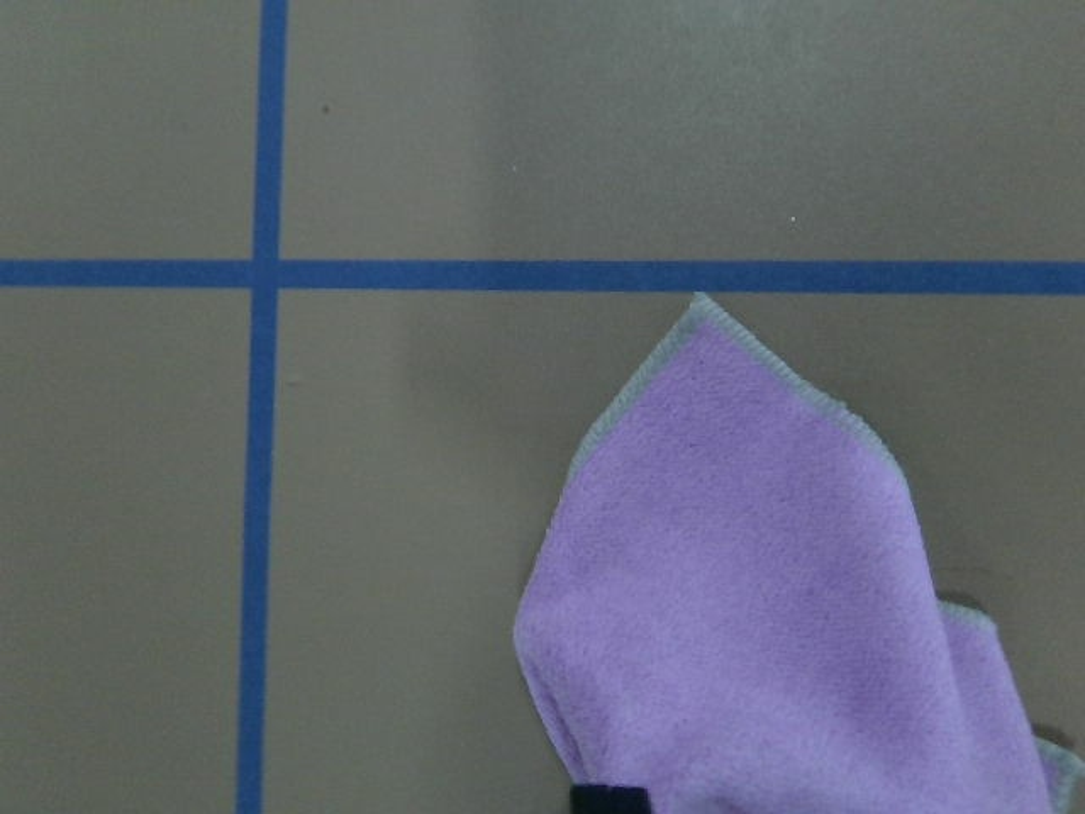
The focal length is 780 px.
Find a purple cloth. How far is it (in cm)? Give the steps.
Location: (740, 645)
Endpoints: (555, 744), (918, 527)
Apparent span = sqrt((918 - 555)^2 + (744 - 527)^2) = 423 px
Physical span: about 13.0 cm
Distance = focal length * physical span / apparent span = 780 * 13.0 / 423 = 24.0 cm
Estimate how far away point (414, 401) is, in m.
0.268
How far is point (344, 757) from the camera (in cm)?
27.2
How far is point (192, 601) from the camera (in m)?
0.281
